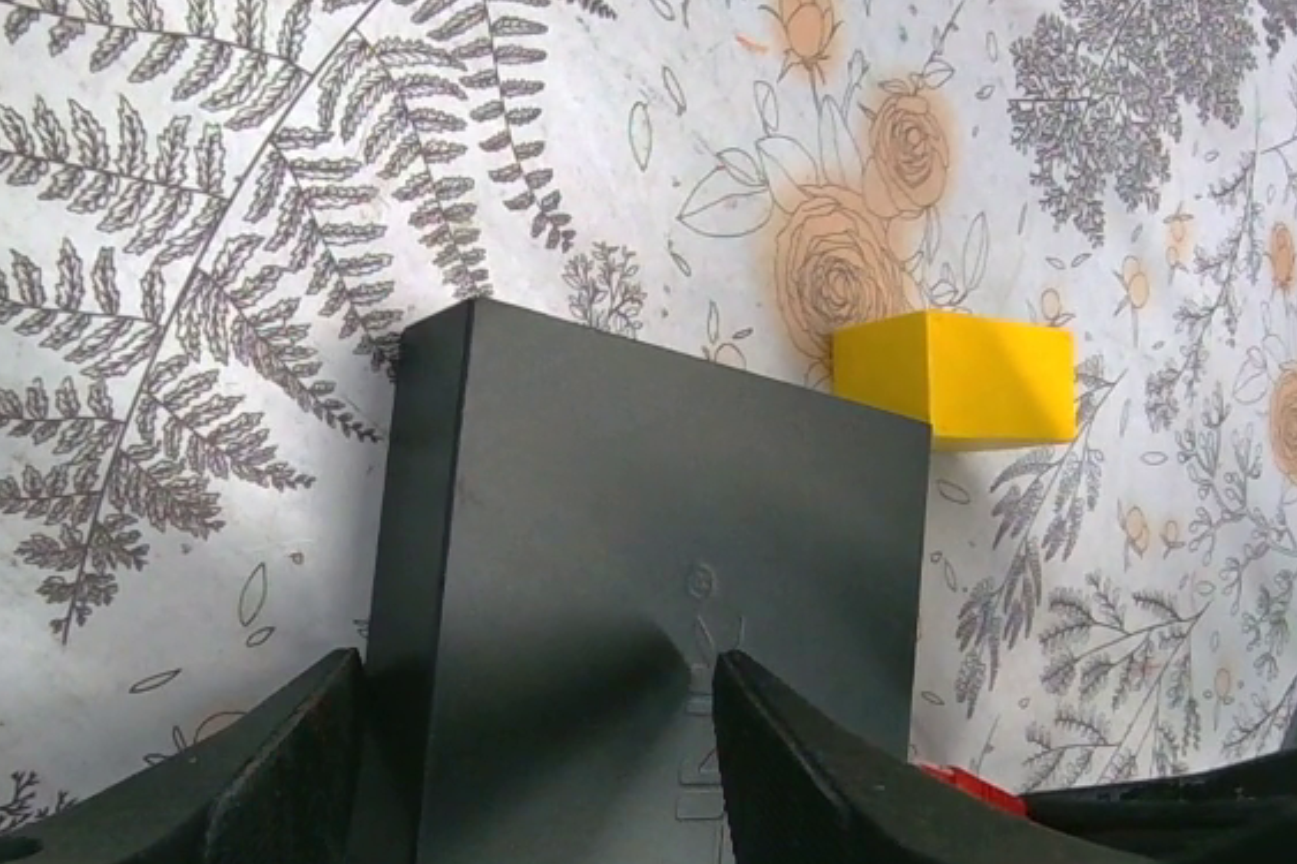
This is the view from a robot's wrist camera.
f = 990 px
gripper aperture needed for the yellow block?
About 2.7 centimeters across.
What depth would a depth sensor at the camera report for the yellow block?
Approximately 19.6 centimeters.
